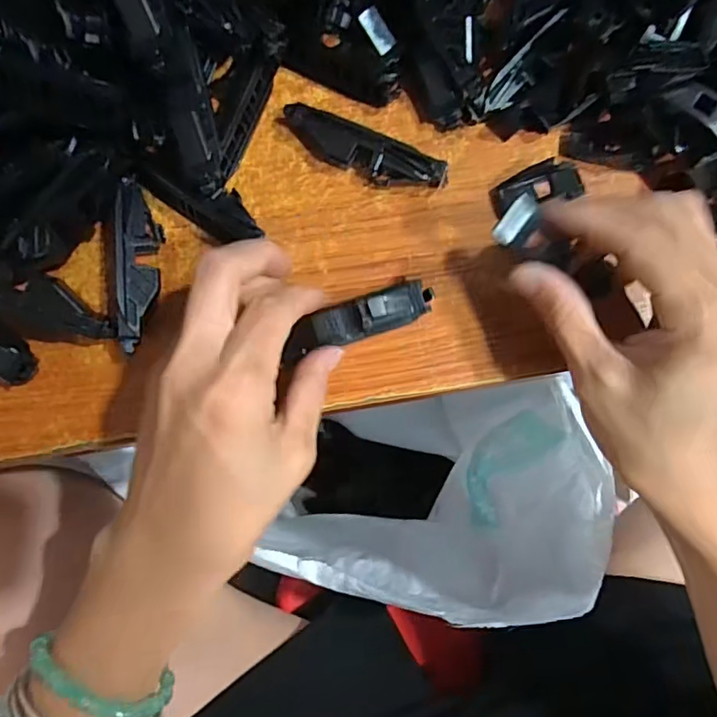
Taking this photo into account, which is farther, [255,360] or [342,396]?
[342,396]

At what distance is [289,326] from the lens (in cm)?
20.9

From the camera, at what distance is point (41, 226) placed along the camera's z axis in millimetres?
243

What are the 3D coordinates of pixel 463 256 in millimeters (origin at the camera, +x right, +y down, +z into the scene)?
(49, -48, 266)

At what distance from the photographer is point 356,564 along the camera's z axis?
0.402m

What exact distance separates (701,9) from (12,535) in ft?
1.324

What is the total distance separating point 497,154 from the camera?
0.899 feet

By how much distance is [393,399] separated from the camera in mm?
257

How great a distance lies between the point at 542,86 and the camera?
0.870ft

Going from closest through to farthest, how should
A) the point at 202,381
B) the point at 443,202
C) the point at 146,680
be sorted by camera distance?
the point at 202,381 → the point at 146,680 → the point at 443,202

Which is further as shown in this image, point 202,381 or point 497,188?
point 497,188

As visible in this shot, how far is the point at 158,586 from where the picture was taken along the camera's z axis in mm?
199

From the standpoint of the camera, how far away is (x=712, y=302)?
7.41 inches

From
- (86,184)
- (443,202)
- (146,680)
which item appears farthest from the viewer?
(443,202)

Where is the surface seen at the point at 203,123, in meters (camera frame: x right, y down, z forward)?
(-0.067, -0.102, 0.245)

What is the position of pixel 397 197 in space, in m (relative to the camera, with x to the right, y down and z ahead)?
(0.019, -0.077, 0.270)

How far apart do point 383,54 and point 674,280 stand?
0.173 meters

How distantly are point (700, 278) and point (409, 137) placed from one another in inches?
5.80

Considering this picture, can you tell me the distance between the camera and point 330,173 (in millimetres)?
272

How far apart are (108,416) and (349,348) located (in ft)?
0.367

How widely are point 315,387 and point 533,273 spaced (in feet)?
0.322

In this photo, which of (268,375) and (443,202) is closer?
(268,375)

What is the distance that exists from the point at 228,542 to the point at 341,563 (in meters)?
0.219
